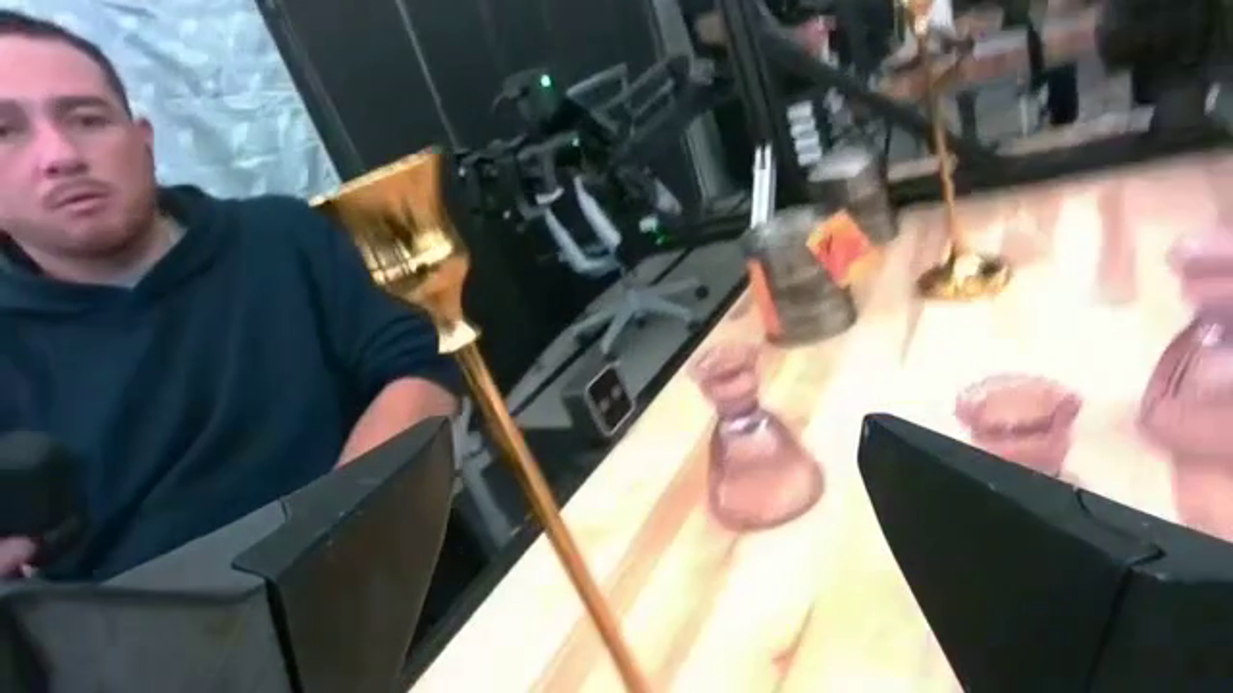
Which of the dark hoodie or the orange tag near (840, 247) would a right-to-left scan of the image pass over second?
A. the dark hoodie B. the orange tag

A

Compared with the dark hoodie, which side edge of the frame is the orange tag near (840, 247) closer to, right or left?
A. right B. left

A

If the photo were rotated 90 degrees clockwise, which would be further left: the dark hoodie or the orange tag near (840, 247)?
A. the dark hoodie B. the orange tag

A

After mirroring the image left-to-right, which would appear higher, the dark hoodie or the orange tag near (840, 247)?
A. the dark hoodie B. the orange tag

B

